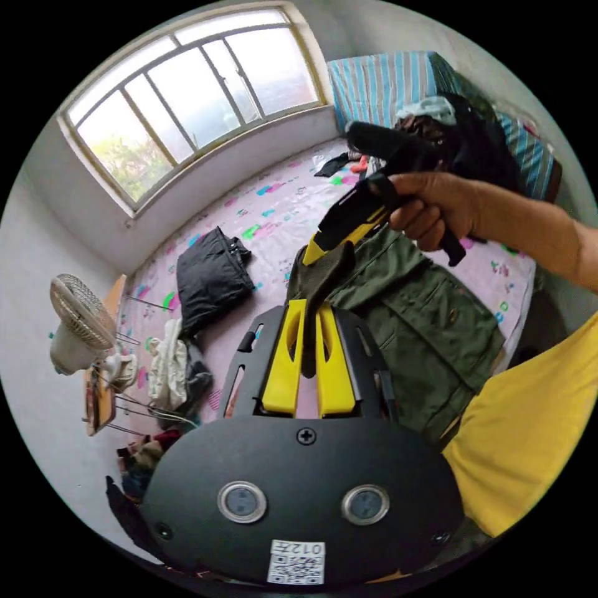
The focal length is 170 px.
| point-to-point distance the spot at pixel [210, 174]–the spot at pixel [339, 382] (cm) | 190 |
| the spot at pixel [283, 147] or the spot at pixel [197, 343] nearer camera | spot at pixel [197, 343] |
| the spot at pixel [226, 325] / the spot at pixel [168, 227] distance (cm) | 149 |
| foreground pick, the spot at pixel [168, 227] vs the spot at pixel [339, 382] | spot at pixel [339, 382] |
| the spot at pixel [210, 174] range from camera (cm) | 123 |
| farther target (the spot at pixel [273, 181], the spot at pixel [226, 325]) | spot at pixel [273, 181] |
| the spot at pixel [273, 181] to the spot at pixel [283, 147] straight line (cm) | 59 |
